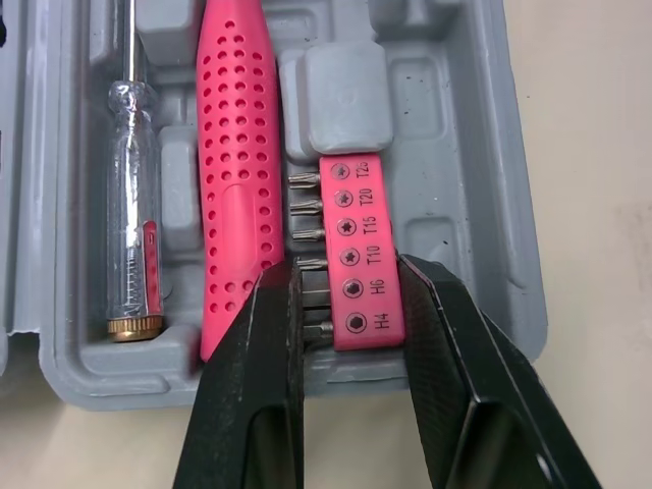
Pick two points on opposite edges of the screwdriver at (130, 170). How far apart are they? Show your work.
Real size: about 1.3 cm
Endpoints: (107, 171), (159, 170)
Size in the image = sqrt((159 - 107)^2 + (171 - 170)^2) = 52 px
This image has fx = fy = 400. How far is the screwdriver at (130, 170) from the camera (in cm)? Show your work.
Depth = focal length * real size / size in the image = 400 * 1.3 / 52 = 10.0 cm
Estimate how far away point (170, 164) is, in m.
0.107
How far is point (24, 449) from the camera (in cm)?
10.9
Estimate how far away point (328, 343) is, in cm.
9.5
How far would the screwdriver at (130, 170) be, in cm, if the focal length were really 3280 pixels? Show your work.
Depth = focal length * real size / size in the image = 3280 * 1.3 / 52 = 82.0 cm
